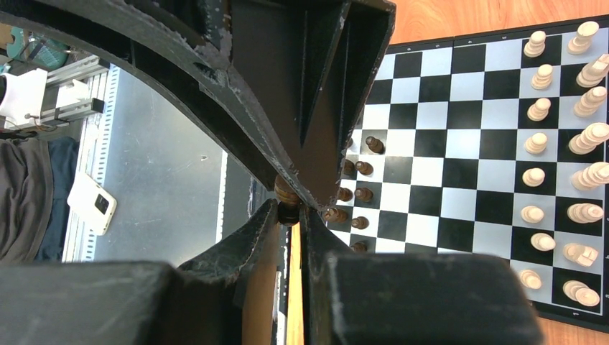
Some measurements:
Pick the farther one: the surface at x=447, y=220 or the surface at x=299, y=179.
the surface at x=447, y=220
How much farther into the scene does the surface at x=91, y=105 lie than the surface at x=539, y=276 in cm?
~41.4 centimetres
Estimate the distance from the camera to the surface at x=573, y=230. I need it in cm.
~26.9 centimetres
Farther one, the surface at x=261, y=269 or the surface at x=536, y=293?
the surface at x=536, y=293
Work out how far the surface at x=261, y=269 is from the surface at x=447, y=220. I need it in cm.
~28.2 centimetres
I'd like to know the distance between the surface at x=536, y=293 and the surface at x=539, y=276. I need it in cm.
~1.6 centimetres
If you measured straight from the surface at x=91, y=105 to the surface at x=573, y=230 with a ruler, what would you get in cm?
~85.2 centimetres
